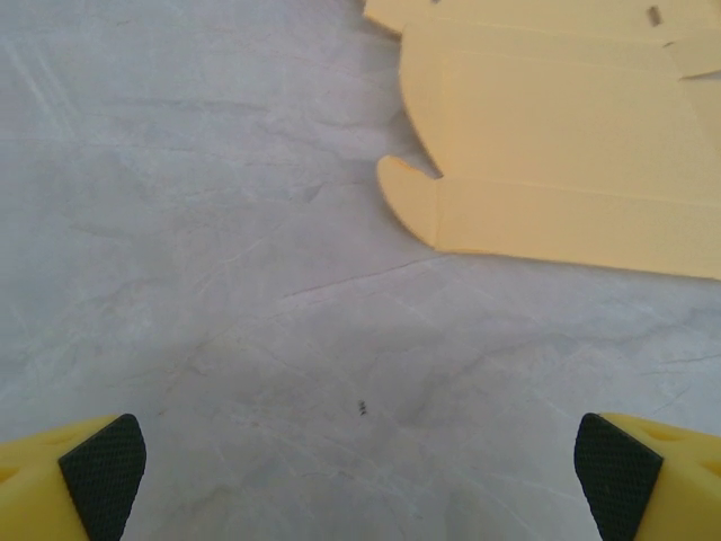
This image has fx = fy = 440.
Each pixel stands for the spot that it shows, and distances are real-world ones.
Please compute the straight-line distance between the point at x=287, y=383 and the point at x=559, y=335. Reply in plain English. Somewhere around 0.099 m.
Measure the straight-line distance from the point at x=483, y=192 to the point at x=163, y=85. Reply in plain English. They're about 0.173 m apart.
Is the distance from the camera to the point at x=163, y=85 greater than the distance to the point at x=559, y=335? yes
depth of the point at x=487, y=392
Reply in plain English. I'd say 0.148 m.
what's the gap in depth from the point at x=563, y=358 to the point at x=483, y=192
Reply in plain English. 0.043 m.
